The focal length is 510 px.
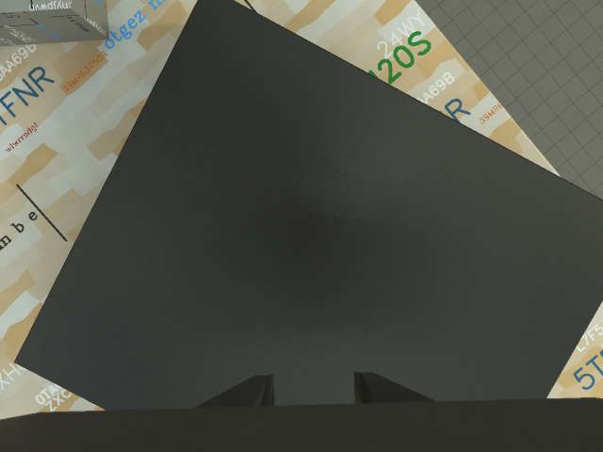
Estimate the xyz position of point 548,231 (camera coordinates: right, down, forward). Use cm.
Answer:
(12.8, 0.3, 26.6)

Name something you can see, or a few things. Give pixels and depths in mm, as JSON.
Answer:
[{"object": "box", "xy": [313, 241], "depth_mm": 267}]

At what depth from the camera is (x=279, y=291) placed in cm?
26.9

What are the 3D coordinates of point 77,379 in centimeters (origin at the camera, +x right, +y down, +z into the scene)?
(-11.9, 8.1, 27.3)

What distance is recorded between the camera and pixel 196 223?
0.267 m

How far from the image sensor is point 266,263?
268 mm

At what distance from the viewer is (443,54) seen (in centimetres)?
31.6

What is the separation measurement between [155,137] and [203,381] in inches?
5.13

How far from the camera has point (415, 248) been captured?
0.876ft

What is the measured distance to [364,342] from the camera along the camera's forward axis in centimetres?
27.0

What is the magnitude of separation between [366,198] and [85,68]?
0.194 meters

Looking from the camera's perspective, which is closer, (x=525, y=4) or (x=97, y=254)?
(x=97, y=254)

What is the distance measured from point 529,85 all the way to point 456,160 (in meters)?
0.792

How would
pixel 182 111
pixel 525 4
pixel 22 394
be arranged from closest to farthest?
pixel 182 111, pixel 22 394, pixel 525 4

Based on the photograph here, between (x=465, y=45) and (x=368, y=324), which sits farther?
(x=465, y=45)

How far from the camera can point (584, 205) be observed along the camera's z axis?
0.869 feet

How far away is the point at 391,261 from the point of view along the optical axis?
0.268 meters

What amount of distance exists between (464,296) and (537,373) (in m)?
0.057
